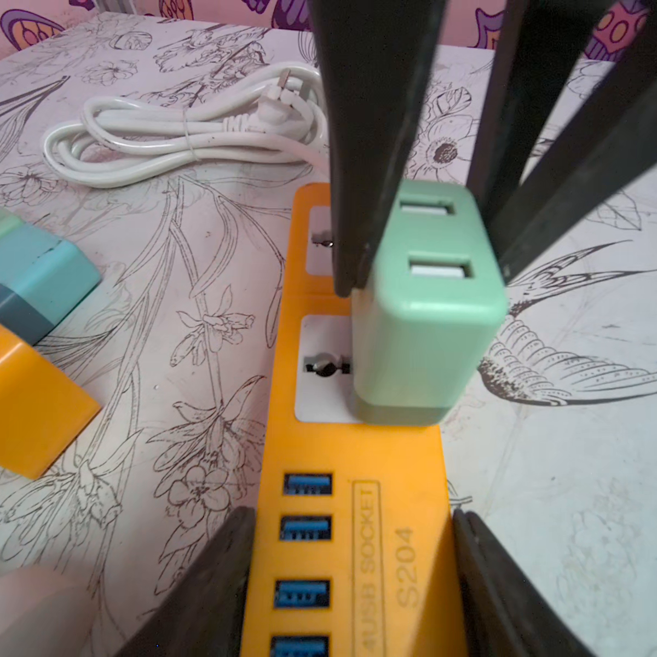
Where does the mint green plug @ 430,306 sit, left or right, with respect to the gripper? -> right
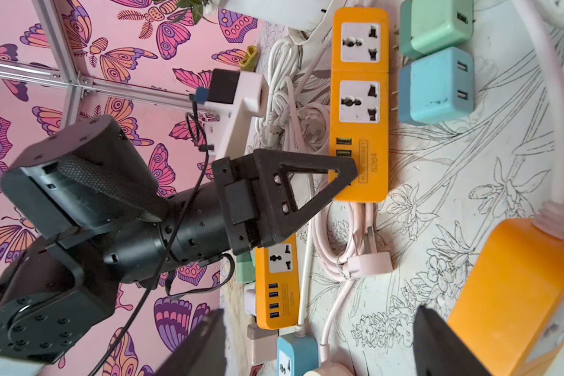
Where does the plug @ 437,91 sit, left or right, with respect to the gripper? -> right
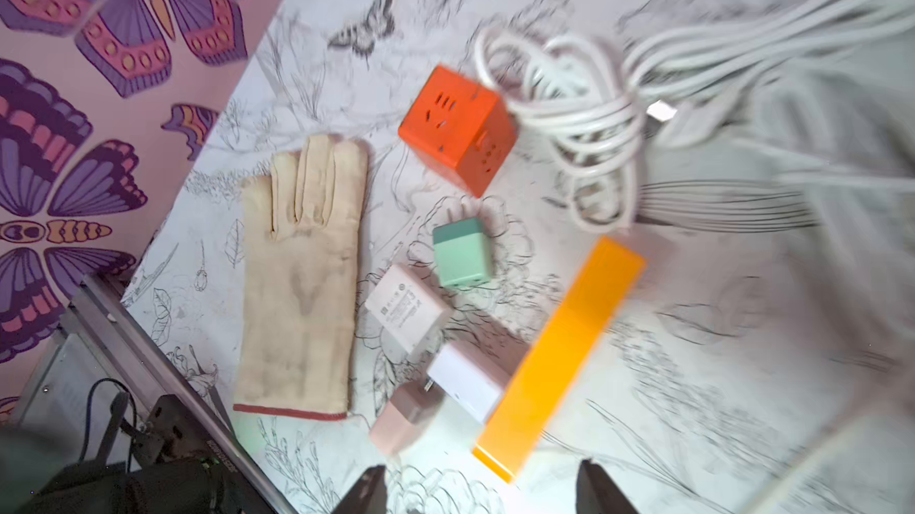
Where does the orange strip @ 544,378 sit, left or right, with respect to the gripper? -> right
